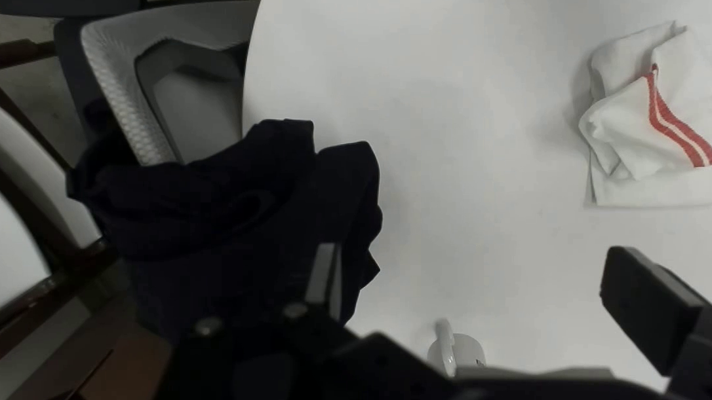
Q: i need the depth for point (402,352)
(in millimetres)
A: about 94 millimetres
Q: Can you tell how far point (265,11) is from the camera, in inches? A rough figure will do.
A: about 23 inches
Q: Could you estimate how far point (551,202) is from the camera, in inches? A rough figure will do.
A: about 24 inches
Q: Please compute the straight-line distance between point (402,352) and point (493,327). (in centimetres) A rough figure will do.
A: about 64 centimetres
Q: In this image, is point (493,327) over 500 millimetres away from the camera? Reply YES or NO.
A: YES
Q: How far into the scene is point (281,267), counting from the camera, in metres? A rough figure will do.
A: about 0.28 metres
